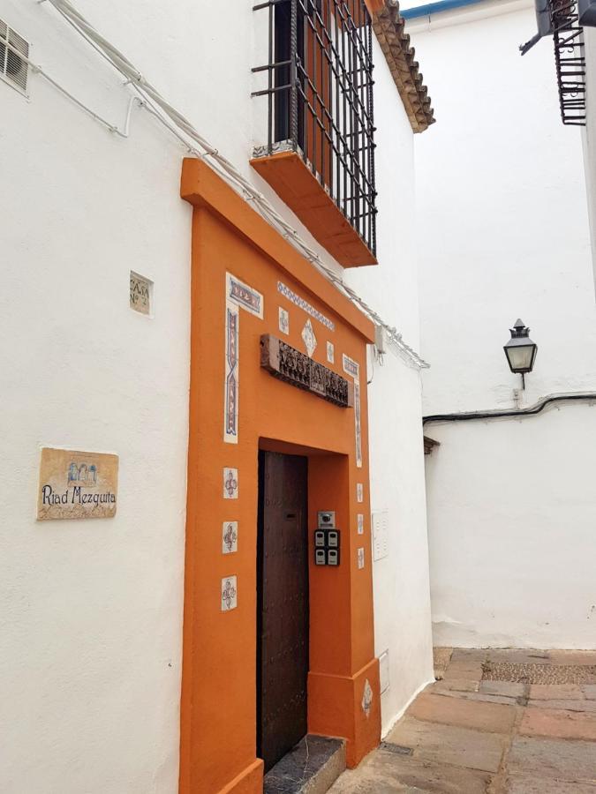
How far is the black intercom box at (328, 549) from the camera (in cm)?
438.7
